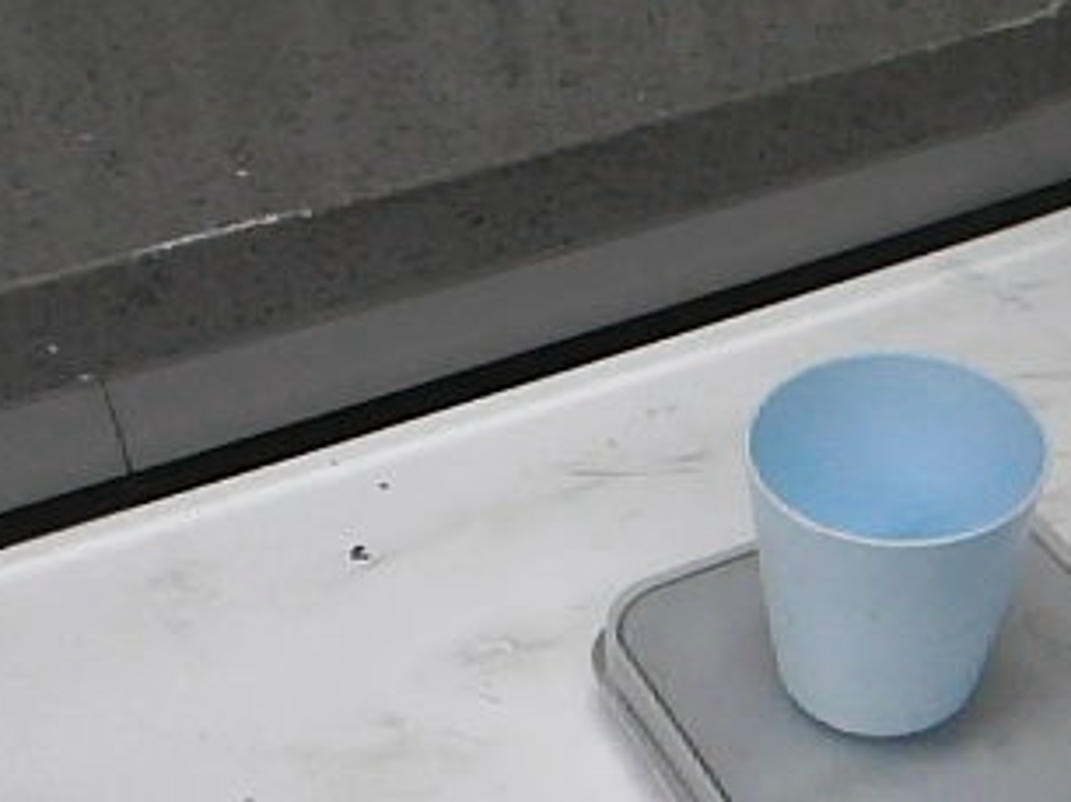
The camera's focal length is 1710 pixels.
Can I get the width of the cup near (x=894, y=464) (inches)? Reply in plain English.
To grasp the cup near (x=894, y=464), the gripper must open about 2.5 inches.

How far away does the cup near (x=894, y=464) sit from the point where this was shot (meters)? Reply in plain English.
The camera is separated from the cup near (x=894, y=464) by 0.461 meters.

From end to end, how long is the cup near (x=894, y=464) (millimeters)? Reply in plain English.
The longest visible dimension of the cup near (x=894, y=464) is 99 millimeters.

